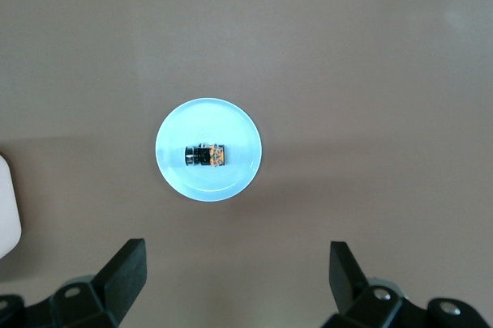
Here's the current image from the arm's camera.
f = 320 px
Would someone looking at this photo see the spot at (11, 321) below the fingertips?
yes

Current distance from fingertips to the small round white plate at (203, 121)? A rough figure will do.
approximately 41 cm

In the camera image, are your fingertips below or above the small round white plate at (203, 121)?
below

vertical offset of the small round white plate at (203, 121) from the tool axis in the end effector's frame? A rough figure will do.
up 4 cm

